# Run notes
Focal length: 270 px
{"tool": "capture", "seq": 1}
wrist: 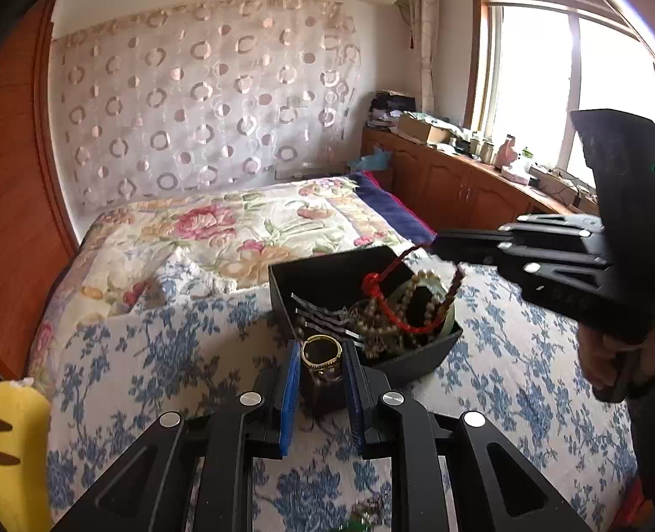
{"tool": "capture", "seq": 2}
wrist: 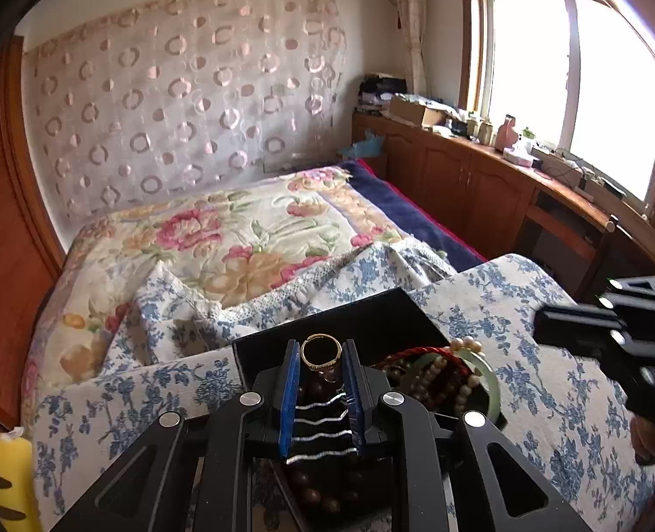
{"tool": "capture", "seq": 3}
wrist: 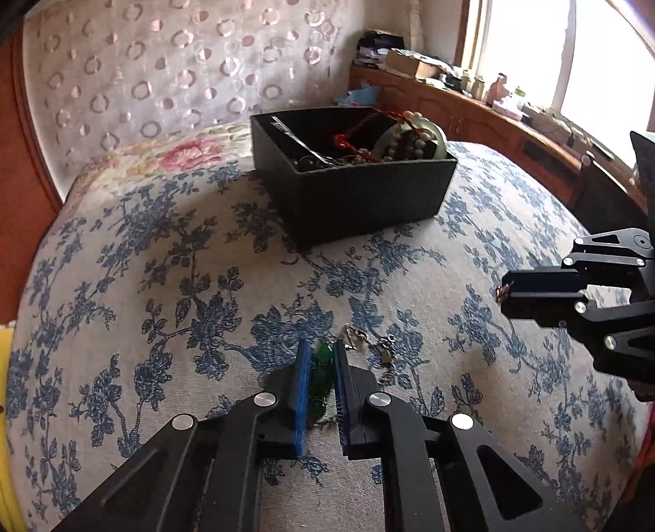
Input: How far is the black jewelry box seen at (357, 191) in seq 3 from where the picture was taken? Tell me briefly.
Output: About 15.6 cm from the camera.
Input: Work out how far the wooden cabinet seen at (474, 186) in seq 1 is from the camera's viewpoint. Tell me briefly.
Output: About 128.1 cm.
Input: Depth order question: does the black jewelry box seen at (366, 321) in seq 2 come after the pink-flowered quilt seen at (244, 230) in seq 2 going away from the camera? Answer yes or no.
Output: no
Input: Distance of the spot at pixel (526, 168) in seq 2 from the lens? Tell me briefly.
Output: About 100.2 cm.
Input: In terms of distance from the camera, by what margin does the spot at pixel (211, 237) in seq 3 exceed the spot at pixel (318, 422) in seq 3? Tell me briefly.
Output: Around 7.3 cm, I think.
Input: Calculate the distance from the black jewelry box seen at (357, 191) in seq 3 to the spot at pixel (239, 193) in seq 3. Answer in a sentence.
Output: I'd say 11.3 cm.
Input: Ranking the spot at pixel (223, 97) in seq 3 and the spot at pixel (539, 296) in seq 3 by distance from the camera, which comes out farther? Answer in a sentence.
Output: My answer is the spot at pixel (223, 97) in seq 3.
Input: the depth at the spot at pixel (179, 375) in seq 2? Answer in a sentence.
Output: I'd say 18.6 cm.
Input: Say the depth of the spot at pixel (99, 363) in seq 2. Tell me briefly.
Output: About 41.7 cm from the camera.
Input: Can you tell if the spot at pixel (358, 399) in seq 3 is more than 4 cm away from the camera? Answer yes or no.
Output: yes
